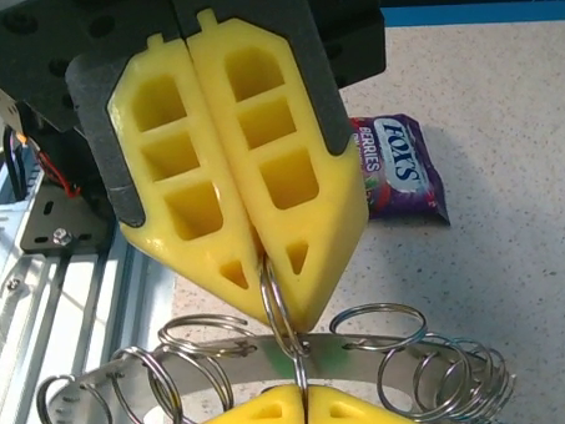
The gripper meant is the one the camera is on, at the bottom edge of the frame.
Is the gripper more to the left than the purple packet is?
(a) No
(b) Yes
(b)
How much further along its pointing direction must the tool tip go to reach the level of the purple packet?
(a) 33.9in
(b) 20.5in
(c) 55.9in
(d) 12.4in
(d)
